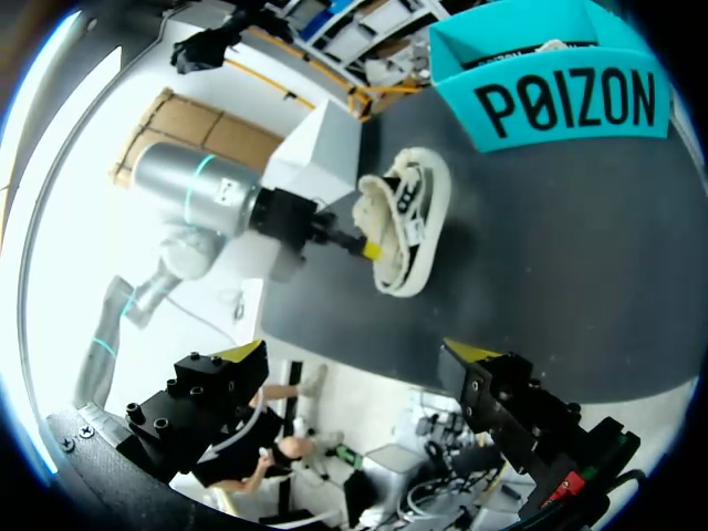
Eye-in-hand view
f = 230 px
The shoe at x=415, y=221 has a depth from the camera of 32 cm.
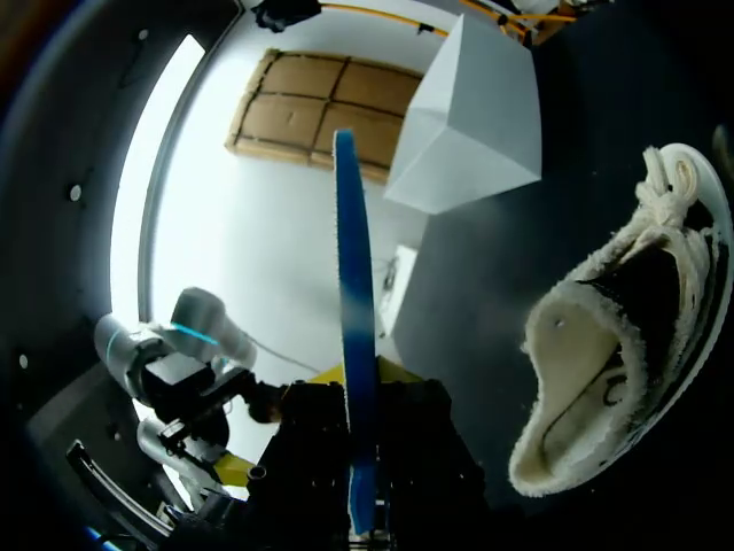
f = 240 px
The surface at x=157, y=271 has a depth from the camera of 147 cm.
